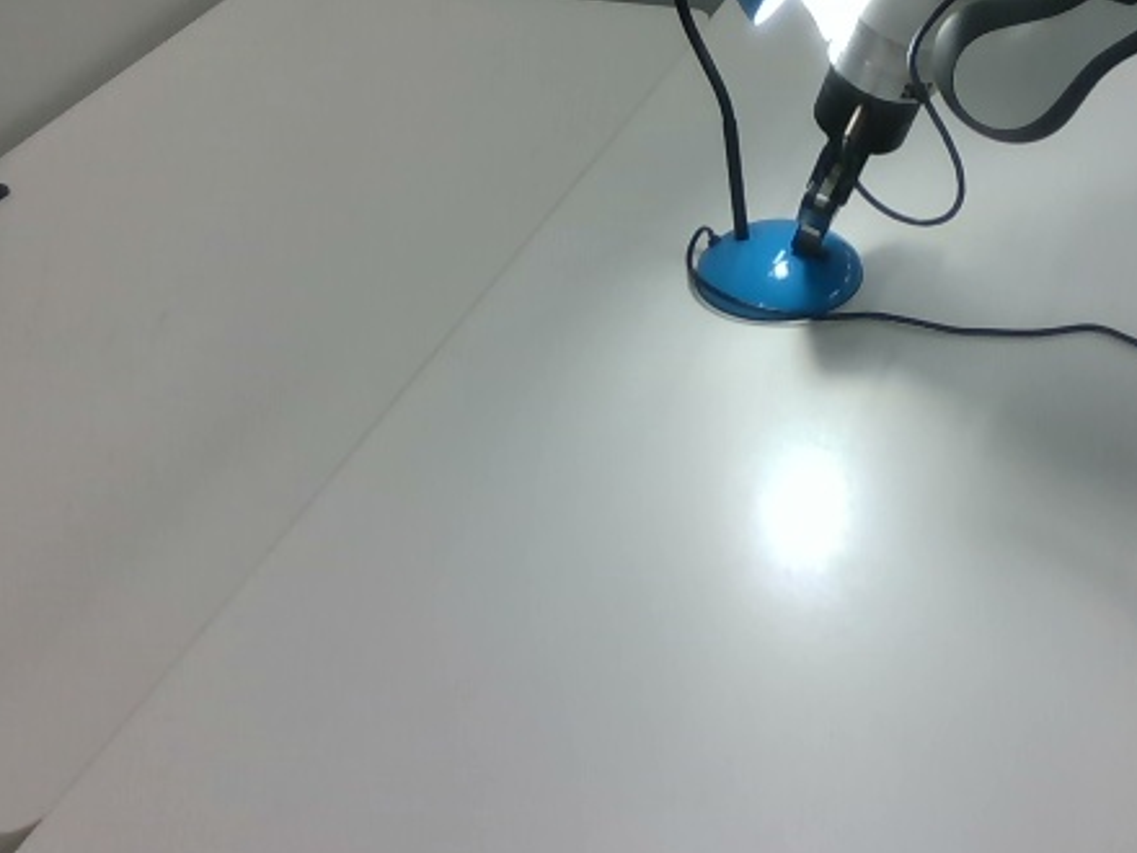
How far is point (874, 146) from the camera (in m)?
1.158
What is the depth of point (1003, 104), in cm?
98.3
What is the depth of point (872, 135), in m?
1.151
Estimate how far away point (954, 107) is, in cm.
101.1
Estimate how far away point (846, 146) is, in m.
1.160
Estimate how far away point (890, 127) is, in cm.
114.9
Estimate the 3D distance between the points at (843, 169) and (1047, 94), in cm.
22.6
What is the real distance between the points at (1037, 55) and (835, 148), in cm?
23.0
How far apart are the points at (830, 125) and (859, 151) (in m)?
0.028
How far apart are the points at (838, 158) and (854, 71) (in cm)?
7.7
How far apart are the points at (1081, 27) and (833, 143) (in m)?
0.254
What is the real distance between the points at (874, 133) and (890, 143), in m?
0.019
